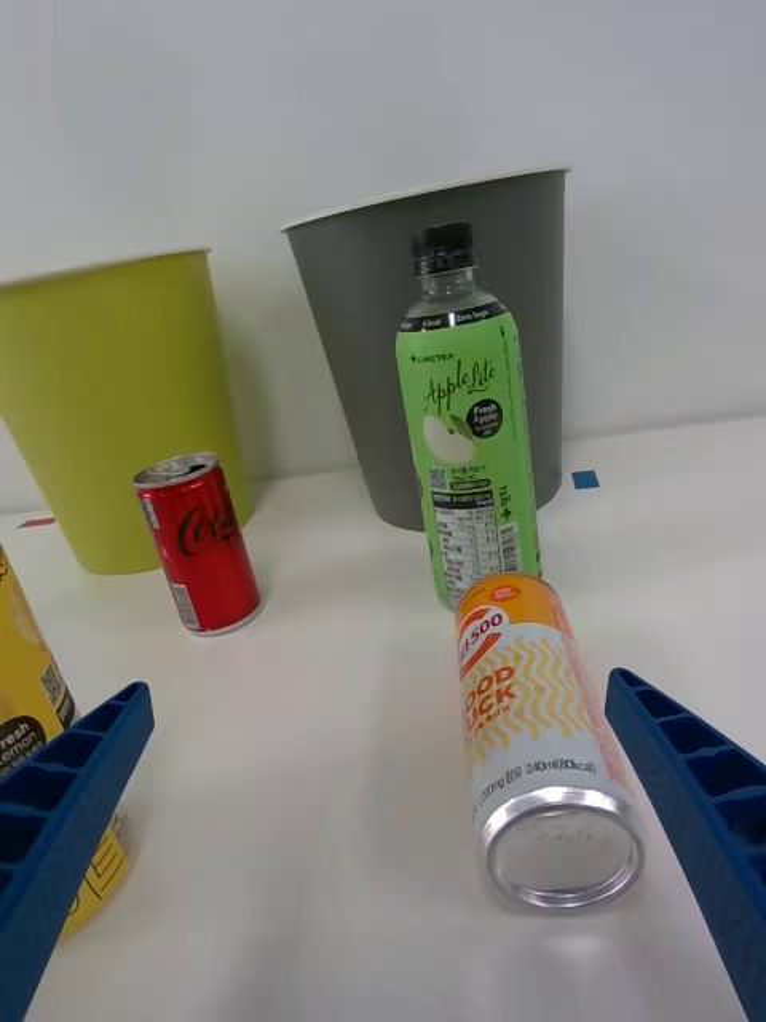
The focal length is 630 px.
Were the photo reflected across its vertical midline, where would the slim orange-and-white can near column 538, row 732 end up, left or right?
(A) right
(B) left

B

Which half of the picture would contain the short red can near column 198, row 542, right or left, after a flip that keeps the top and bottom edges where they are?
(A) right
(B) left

A

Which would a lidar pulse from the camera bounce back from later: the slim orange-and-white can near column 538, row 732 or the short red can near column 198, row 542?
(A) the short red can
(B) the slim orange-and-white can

A

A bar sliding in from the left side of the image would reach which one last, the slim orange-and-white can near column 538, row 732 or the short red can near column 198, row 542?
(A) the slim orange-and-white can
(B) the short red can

A

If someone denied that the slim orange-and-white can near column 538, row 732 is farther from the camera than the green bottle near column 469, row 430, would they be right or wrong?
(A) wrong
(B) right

B

